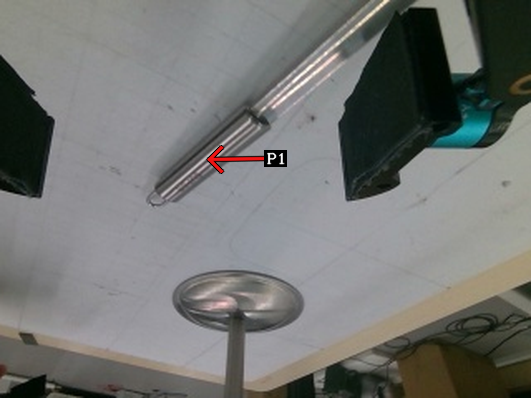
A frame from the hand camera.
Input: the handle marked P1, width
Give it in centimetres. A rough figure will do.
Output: about 2 cm
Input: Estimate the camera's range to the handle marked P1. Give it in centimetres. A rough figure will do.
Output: about 24 cm
